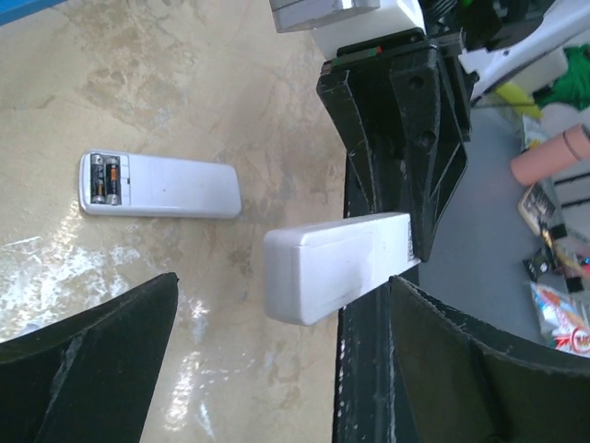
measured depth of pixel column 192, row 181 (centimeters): 32.2
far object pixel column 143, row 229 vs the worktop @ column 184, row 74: worktop @ column 184, row 74
